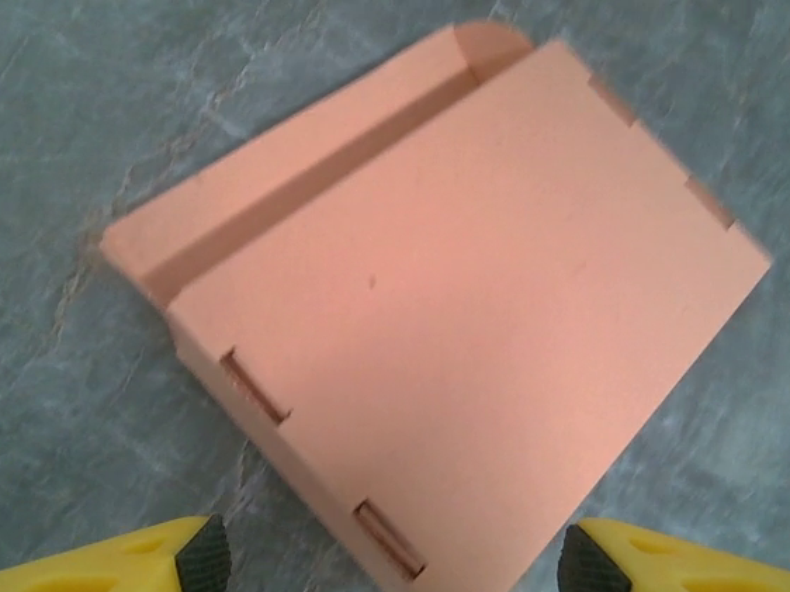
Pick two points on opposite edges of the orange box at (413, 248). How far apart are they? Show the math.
Real size ≈ 14.1 cm
Endpoints: (292, 117), (611, 462)
Size in the image = sqrt((611 - 292)^2 + (462 - 117)^2) = 470 px
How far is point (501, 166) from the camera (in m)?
0.16
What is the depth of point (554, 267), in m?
0.15
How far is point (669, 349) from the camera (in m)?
0.15
